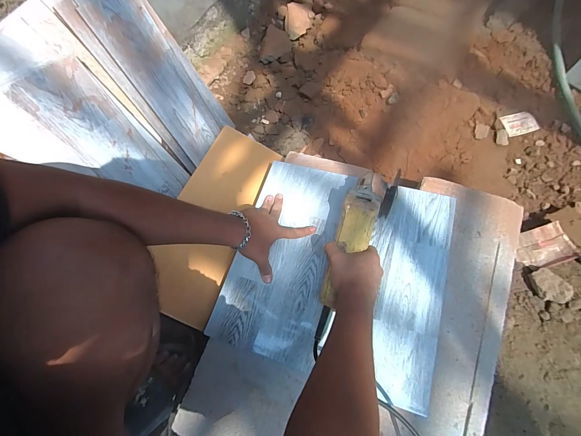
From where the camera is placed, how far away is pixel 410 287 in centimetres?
53.9

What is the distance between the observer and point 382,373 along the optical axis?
487 millimetres

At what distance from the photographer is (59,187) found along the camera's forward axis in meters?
0.32

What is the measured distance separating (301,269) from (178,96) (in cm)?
46.2

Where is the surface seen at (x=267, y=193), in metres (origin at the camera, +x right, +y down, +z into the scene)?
(-0.051, -0.056, 0.661)

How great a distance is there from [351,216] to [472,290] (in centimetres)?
26.2

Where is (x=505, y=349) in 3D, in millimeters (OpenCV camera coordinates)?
(412, 253, 567)

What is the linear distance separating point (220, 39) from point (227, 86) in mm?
132

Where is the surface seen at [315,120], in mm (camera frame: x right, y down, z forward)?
(68, -267, 810)

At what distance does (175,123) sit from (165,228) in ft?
1.12

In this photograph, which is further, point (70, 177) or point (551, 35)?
point (551, 35)

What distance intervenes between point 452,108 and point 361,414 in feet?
2.48

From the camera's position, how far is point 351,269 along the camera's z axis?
17.86 inches

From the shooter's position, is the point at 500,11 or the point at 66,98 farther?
the point at 500,11

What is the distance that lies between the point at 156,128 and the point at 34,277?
49.7cm

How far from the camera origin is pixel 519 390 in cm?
54.4

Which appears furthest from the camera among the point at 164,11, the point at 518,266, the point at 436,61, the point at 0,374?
the point at 436,61

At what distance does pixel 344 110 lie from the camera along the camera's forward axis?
80.8 centimetres

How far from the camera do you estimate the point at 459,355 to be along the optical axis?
505 millimetres

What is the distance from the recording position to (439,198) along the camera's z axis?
1.975 feet

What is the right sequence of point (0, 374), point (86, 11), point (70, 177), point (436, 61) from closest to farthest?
1. point (0, 374)
2. point (70, 177)
3. point (86, 11)
4. point (436, 61)

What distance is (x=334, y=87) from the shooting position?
2.732 ft

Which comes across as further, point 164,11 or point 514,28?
point 514,28
